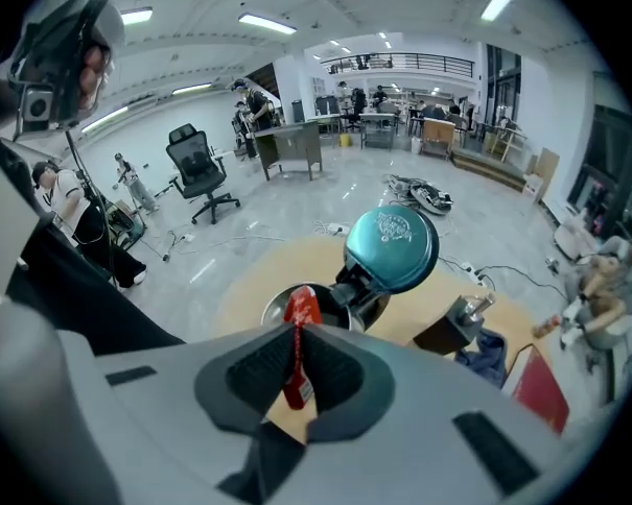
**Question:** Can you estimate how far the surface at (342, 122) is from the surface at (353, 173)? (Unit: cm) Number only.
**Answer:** 266

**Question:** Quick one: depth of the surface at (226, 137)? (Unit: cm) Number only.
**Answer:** 394

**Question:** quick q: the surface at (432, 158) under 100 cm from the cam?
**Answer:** No

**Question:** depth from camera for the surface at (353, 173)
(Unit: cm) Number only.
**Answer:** 215

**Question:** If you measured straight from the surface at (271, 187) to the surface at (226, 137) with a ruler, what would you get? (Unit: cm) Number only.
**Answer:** 408

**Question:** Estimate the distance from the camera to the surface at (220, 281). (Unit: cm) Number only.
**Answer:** 104

